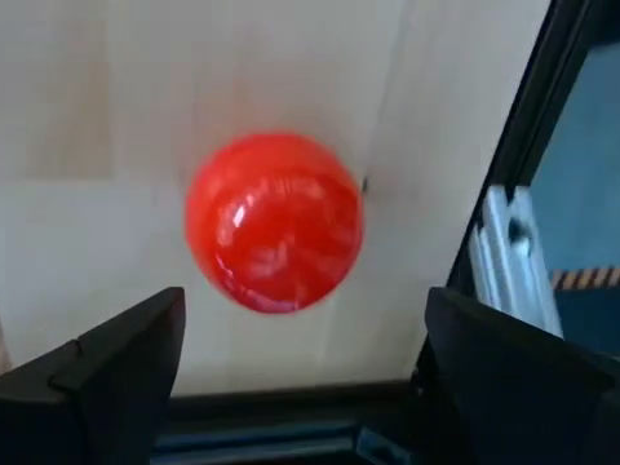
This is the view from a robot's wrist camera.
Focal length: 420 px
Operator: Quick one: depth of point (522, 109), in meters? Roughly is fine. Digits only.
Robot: 0.16
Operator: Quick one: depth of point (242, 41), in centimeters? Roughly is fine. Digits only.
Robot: 12
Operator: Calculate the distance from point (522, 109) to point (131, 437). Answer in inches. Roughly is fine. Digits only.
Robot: 6
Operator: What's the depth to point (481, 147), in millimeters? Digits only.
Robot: 164
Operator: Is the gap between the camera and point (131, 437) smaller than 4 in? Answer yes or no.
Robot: yes
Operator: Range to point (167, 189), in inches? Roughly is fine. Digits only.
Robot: 6
